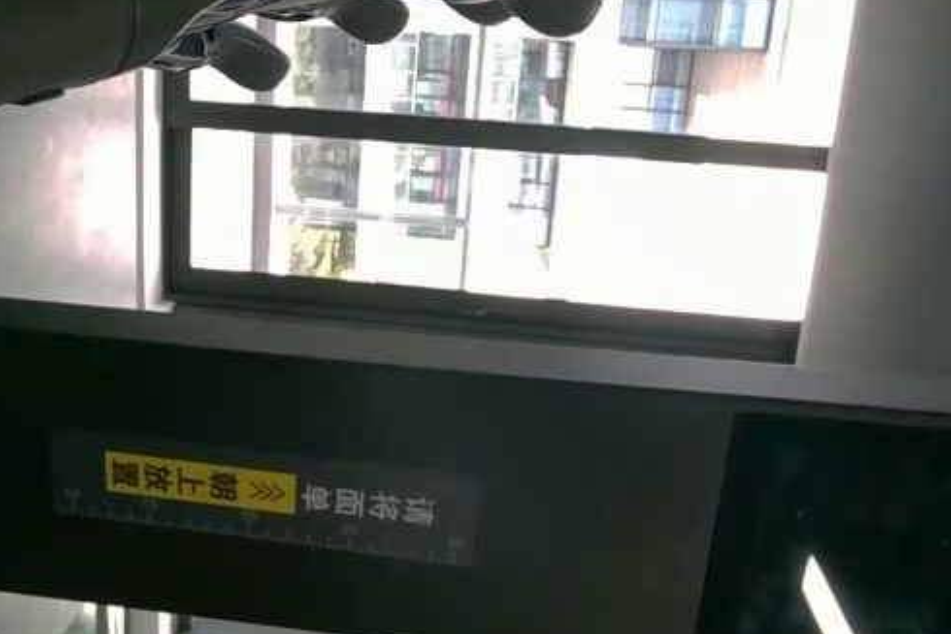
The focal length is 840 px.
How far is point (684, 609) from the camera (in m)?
0.335
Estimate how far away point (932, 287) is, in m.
1.690
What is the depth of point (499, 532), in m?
0.338
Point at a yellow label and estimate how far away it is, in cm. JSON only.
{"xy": [163, 477], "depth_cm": 35.1}
